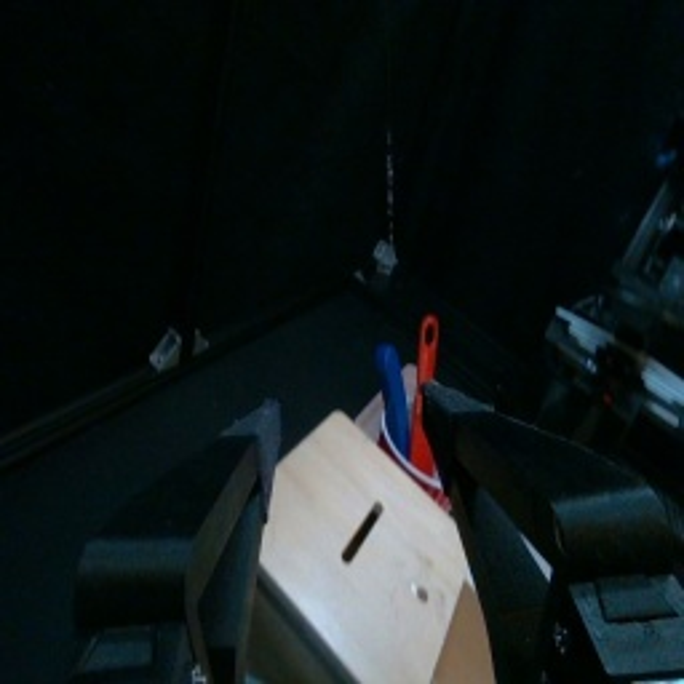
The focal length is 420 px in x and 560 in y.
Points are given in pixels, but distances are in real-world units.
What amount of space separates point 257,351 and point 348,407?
0.501 feet

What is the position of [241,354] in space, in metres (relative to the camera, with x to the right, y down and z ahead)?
(-0.150, 0.013, 0.623)

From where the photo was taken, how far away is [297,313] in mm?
742

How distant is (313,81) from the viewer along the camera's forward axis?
0.570 m

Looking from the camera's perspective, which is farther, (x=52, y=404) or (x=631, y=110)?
(x=631, y=110)

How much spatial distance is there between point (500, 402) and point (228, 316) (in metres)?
0.491

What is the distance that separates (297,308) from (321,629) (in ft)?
1.702

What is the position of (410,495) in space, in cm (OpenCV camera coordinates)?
(5.8, 9.7, 35.4)

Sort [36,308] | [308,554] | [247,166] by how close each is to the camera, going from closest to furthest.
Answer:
[308,554] → [36,308] → [247,166]

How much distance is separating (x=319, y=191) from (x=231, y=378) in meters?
0.269

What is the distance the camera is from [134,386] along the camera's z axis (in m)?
0.498

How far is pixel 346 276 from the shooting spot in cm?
86.1

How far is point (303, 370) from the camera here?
2.131 ft

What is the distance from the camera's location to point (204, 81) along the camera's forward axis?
43.5cm

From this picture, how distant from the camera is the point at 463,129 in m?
0.854

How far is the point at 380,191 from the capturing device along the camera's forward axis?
2.767 feet

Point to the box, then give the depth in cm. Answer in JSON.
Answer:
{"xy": [375, 549], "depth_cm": 30.7}

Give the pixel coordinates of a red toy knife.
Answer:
(420, 442)

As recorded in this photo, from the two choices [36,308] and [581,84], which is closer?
[36,308]
